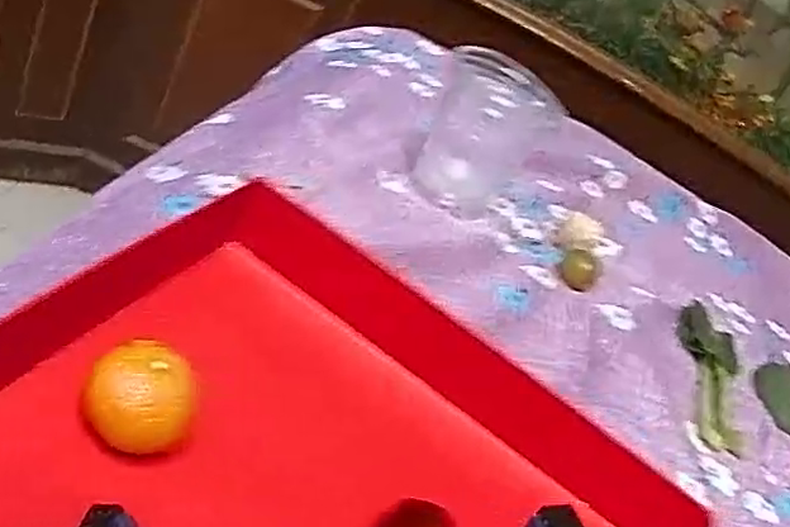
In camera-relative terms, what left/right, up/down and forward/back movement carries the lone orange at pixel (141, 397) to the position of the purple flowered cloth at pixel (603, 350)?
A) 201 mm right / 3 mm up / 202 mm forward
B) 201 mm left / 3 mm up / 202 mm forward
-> A) 201 mm right / 3 mm up / 202 mm forward
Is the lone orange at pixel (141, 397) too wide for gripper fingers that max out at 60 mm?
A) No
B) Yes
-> A) No
